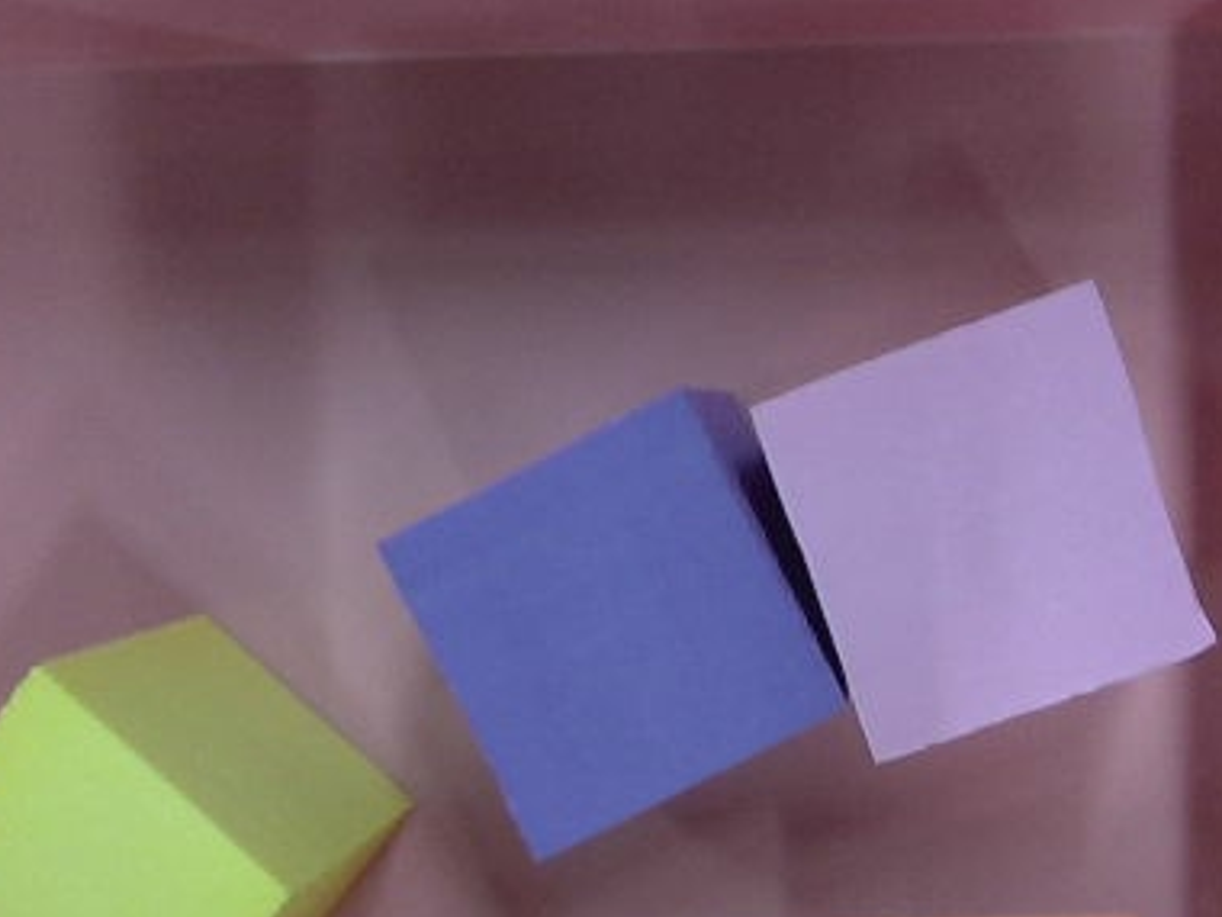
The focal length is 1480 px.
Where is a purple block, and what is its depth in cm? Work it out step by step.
Pixel: (609, 612)
Edges: (462, 699), (787, 536)
Span in the image = √((787 − 462)² + (699 − 536)²) = 364 px
Real span ≈ 6.3 cm
Distance = focal length × real span ÷ span in the image = 1480 × 6.3 ÷ 364 = 25.6 cm
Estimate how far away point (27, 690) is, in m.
0.27
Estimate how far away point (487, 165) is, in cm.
31.6
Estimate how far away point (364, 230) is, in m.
0.32
